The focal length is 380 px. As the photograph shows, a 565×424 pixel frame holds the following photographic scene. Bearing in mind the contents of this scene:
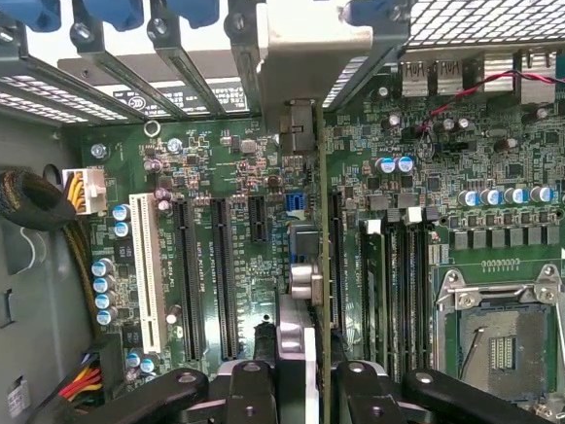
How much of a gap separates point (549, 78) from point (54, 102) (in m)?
0.22

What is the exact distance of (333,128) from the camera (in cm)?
21.0

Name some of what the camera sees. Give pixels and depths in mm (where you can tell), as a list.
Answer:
- gpu (306, 271)
- motherboard (208, 173): 210 mm
- empty CPU socket (499, 338): 220 mm

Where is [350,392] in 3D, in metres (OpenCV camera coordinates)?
(0.016, 0.043, 0.091)

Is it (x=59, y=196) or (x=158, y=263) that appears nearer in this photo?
(x=59, y=196)

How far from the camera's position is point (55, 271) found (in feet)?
0.62

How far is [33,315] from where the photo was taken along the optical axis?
17.1cm

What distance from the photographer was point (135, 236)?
19.9 cm

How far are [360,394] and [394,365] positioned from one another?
5.70 inches

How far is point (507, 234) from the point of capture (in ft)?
0.70

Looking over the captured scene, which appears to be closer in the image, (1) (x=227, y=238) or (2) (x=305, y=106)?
(2) (x=305, y=106)

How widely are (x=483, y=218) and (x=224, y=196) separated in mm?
146

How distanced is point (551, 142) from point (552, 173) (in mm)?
17

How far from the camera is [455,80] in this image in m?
0.20

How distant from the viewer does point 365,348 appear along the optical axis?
21.7 cm

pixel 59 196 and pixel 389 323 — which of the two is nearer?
pixel 59 196

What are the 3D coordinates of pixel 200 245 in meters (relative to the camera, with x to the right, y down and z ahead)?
(-0.046, 0.019, 0.213)

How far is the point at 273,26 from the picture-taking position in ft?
0.29
